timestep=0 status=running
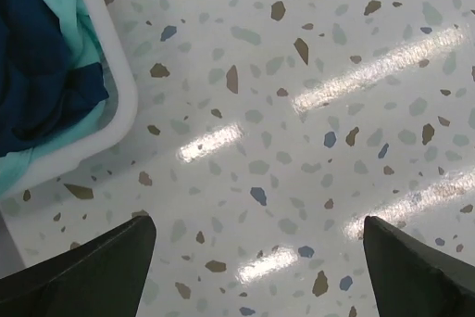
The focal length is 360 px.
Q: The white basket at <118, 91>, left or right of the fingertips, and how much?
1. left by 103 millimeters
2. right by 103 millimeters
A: 1
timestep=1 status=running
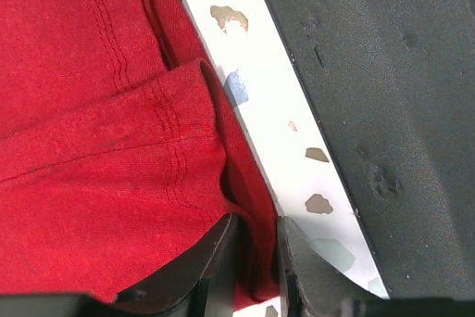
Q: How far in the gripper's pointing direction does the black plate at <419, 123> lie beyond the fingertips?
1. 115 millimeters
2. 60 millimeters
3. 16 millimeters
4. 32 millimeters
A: 3
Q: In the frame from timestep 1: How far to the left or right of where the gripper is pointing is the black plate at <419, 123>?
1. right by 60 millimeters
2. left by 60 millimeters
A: 1
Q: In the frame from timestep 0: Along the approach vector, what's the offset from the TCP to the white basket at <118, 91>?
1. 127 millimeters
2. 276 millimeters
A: 1
